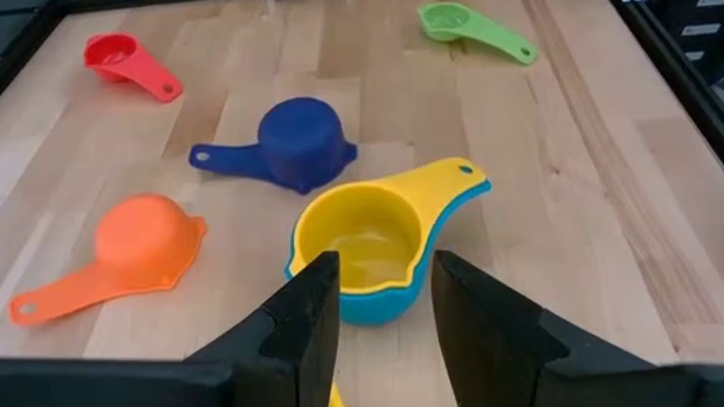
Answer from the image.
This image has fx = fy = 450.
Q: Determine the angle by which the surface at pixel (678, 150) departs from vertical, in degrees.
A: 90
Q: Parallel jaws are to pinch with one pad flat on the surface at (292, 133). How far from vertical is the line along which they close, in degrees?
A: 9
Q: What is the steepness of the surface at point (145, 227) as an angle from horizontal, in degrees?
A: 8
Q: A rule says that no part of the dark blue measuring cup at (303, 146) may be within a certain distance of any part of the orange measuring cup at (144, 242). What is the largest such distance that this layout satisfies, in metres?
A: 0.048
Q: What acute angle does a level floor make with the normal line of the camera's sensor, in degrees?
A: 51
